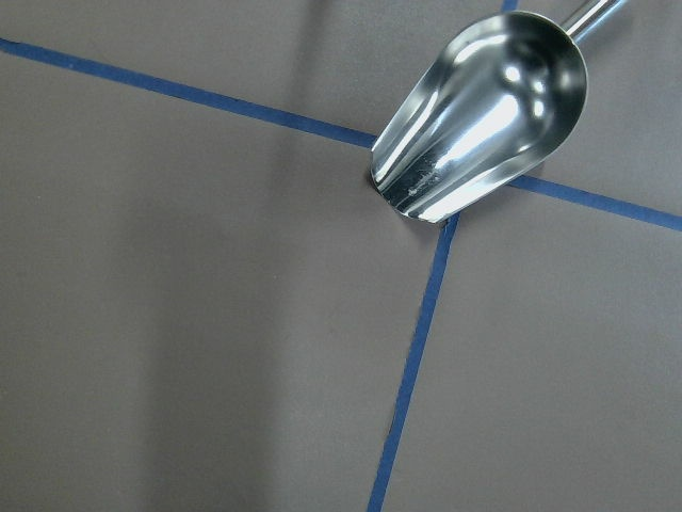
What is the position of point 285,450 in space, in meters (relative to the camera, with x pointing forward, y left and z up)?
(0.364, 0.042, -0.145)

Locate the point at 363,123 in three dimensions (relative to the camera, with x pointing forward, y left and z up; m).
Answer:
(0.353, -0.015, 0.094)

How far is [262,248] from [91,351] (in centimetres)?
14.6

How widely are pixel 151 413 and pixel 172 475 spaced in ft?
0.159

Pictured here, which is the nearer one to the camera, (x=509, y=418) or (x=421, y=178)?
(x=421, y=178)

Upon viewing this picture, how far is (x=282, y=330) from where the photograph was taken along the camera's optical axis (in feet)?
1.179

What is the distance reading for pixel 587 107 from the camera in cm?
35.5

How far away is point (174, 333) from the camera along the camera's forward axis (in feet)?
1.175

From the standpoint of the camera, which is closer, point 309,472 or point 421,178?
point 421,178

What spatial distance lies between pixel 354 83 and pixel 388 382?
8.57 inches

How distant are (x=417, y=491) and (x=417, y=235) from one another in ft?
0.624

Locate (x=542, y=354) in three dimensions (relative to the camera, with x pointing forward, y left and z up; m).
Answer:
(0.363, -0.148, -0.074)

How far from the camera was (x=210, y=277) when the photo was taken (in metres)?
0.357

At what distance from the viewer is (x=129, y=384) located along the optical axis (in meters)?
0.359

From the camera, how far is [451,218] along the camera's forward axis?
35.7 centimetres

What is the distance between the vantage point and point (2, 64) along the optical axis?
34.7 centimetres

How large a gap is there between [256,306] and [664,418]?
31.6 cm

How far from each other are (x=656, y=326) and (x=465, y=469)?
177 mm

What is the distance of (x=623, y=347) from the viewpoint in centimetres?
36.4

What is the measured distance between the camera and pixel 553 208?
35.8 centimetres
